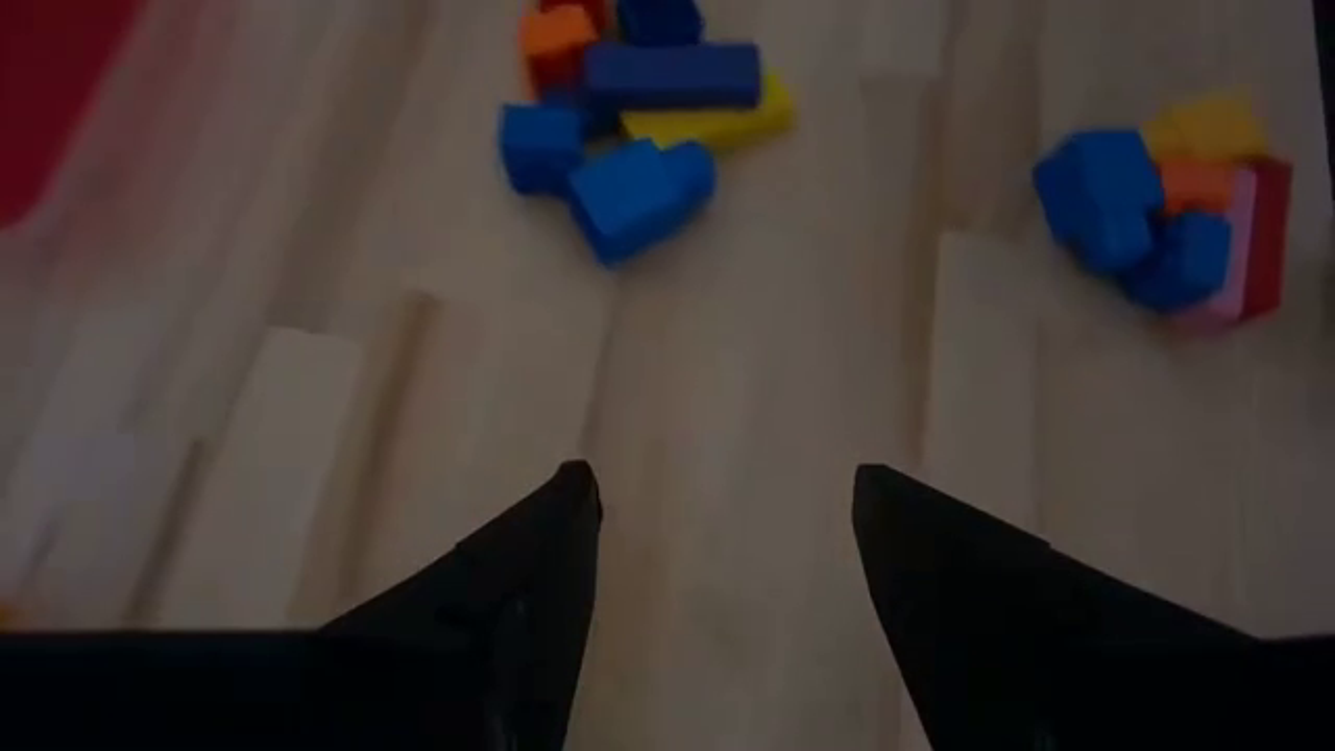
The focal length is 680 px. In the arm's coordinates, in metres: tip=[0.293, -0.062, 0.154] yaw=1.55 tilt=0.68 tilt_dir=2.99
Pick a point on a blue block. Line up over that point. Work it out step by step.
Blue block: pixel (697, 76)
Where the gripper would land: (657, 565)
Offset right in the image ≈ 0.015 m
Offset up in the image ≈ 0.200 m
Image right, in the arm's axes = (cos(yaw), sin(yaw)) = (cos(1.55), sin(1.55)) = (0.021, 1.000)
Image up, in the arm's axes = (-sin(yaw), cos(yaw)) = (-1.000, 0.021)
Move = offset right · image right + offset up · image up = 0.015 · (0.021, 1.000) + 0.200 · (-1.000, 0.021) = (-0.200, 0.019) m
Goal = tip + move = (0.293, -0.062) + (-0.200, 0.019) = (0.093, -0.043) m
Distance to move = √((-0.200)² + 0.019²) = 0.201 m
Already lined up (within 0.02 m)? 0.201 ≥ 0.02, so no
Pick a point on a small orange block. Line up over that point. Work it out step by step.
Small orange block: pixel (557, 34)
Where the gripper would land: (657, 565)
Offset right in the image ≈ -0.045 m
Offset up in the image ≈ 0.214 m
Image right, in the arm's axes = (cos(yaw), sin(yaw)) = (cos(1.55), sin(1.55)) = (0.021, 1.000)
Image up, in the arm's axes = (-sin(yaw), cos(yaw)) = (-1.000, 0.021)
Move = offset right · image right + offset up · image up = -0.045 · (0.021, 1.000) + 0.214 · (-1.000, 0.021) = (-0.215, -0.041) m
Goal = tip + move = (0.293, -0.062) + (-0.215, -0.041) = (0.078, -0.103) m
Distance to move = √((-0.215)² + (-0.041)²) = 0.219 m
Already lined up (within 0.02 m)? 0.219 ≥ 0.02, so no
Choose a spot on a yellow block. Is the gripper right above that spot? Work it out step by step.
Yellow block: pixel (1206, 128)
Where the gripper would land: (657, 565)
Offset right in the image ≈ 0.249 m
Offset up in the image ≈ 0.189 m
Image right, in the arm's axes = (cos(yaw), sin(yaw)) = (cos(1.55), sin(1.55)) = (0.021, 1.000)
Image up, in the arm's axes = (-sin(yaw), cos(yaw)) = (-1.000, 0.021)
Move = offset right · image right + offset up · image up = 0.249 · (0.021, 1.000) + 0.189 · (-1.000, 0.021) = (-0.184, 0.253) m
Goal = tip + move = (0.293, -0.062) + (-0.184, 0.253) = (0.109, 0.191) m
Distance to move = √((-0.184)² + 0.253²) = 0.313 m
Lined up (within 0.02 m)? 0.313 ≥ 0.02, so no
